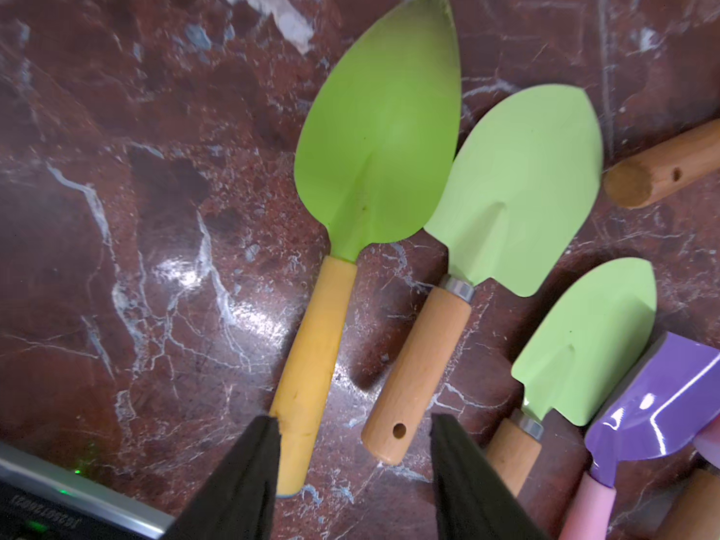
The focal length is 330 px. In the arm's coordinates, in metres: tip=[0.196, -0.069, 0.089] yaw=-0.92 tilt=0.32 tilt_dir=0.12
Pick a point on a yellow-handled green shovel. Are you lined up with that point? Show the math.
Yellow-handled green shovel: pixel (373, 148)
Going straight down, the gripper lands at: (332, 339)
Error right in the picture ≈ 0.022 m
Error up in the picture ≈ 0.080 m
Picture right, in the arm's axes = (cos(yaw), sin(yaw)) = (cos(-0.92), sin(-0.92)) = (0.606, -0.796)
Picture up, in the arm's axes = (-sin(yaw), cos(yaw)) = (0.796, 0.606)
Move = error right × picture right + error up × picture up = 0.022 × (0.606, -0.796) + 0.080 × (0.796, 0.606) = (0.077, 0.031) m
Target = tip + move = (0.196, -0.069) + (0.077, 0.031) = (0.273, -0.038) m
Distance to move = √(0.077² + 0.031²) = 0.083 m
Lined up (within 0.02 m)? 0.083 ≥ 0.02, so no
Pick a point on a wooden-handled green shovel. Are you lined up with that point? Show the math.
Wooden-handled green shovel: pixel (519, 189)
Going straight down, the gripper lands at: (332, 339)
Error right in the picture ≈ 0.101 m
Error up in the picture ≈ 0.061 m
Picture right, in the arm's axes = (cos(yaw), sin(yaw)) = (cos(-0.92), sin(-0.92)) = (0.606, -0.796)
Picture up, in the arm's axes = (-sin(yaw), cos(yaw)) = (0.796, 0.606)
Move = error right × picture right + error up × picture up = 0.101 × (0.606, -0.796) + 0.061 × (0.796, 0.606) = (0.110, -0.043) m
Target = tip + move = (0.196, -0.069) + (0.110, -0.043) = (0.306, -0.112) m
Distance to move = √(0.110² + (-0.043)²) = 0.118 m
Lined up (within 0.02 m)? 0.118 ≥ 0.02, so no
